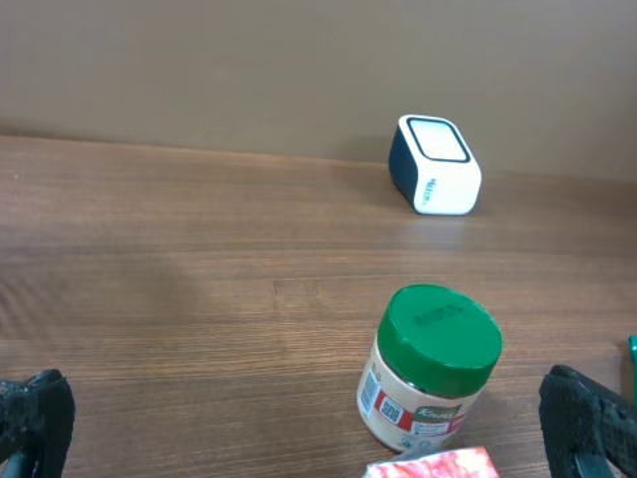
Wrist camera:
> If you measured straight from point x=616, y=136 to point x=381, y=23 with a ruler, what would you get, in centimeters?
46.7 centimetres.
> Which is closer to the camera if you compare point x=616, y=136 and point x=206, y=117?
Point x=206, y=117.
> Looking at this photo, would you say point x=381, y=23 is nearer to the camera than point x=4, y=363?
No.
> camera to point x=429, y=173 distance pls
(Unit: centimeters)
51.2 centimetres.
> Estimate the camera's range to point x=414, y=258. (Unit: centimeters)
45.1 centimetres.
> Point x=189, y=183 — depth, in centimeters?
50.0 centimetres.
